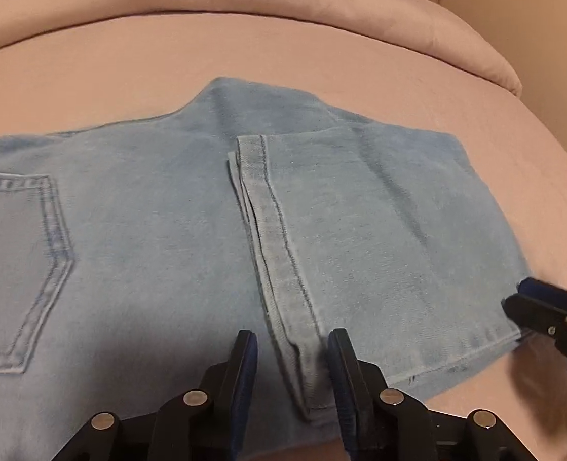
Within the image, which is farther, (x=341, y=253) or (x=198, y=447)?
(x=341, y=253)

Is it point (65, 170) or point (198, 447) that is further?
point (65, 170)

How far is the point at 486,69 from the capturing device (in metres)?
0.521

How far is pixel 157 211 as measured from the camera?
137 mm

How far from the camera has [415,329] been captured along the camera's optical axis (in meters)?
0.126

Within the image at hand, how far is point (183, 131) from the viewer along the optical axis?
0.569 feet

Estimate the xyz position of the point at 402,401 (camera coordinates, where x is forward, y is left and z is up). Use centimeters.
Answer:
(6.9, -3.1, -4.4)

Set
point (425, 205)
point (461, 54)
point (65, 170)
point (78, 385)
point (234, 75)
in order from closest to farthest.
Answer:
point (78, 385)
point (65, 170)
point (425, 205)
point (234, 75)
point (461, 54)

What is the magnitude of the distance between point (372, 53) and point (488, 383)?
1.375ft

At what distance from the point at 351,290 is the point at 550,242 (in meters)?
0.243

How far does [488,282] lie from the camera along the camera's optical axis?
0.154m

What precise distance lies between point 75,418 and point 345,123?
21.8 cm

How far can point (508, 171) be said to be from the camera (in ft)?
0.909

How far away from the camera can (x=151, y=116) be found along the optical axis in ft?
0.632

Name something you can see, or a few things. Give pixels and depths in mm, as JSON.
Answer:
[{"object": "doubled leg hem", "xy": [279, 266], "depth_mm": 132}, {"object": "pants", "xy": [173, 236], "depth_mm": 132}]

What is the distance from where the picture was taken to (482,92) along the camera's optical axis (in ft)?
1.498

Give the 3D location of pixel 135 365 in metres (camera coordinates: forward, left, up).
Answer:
(0.095, 0.053, -0.047)

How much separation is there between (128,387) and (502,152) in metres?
0.414
